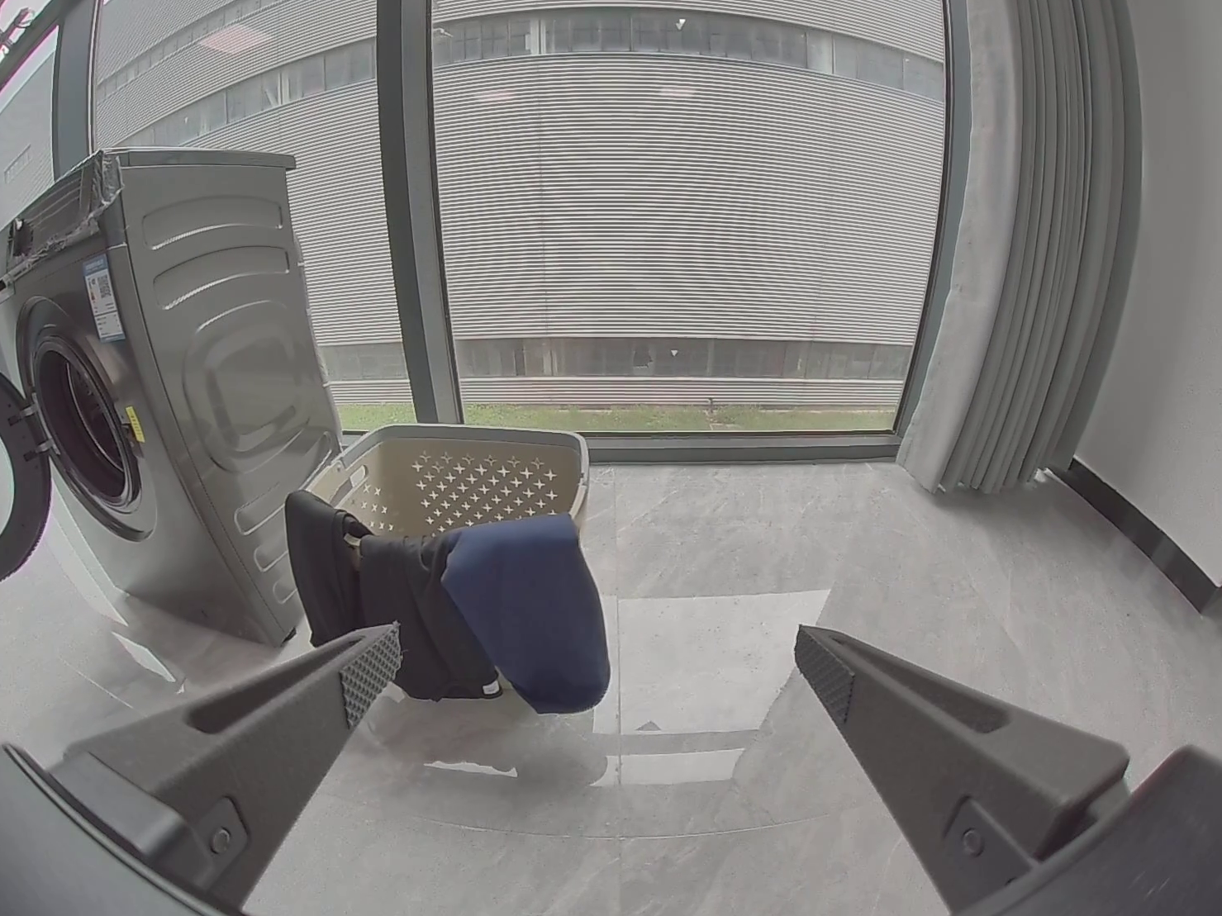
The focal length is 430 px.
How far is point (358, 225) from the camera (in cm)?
102.6
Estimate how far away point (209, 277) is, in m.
0.496
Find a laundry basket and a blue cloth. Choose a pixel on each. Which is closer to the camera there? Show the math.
Laundry basket: at (411, 479), depth: about 73.7 cm
Blue cloth: at (521, 585), depth: about 43.6 cm
Compare the depths: 43.6 < 73.7
Answer: blue cloth
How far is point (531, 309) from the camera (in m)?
1.162
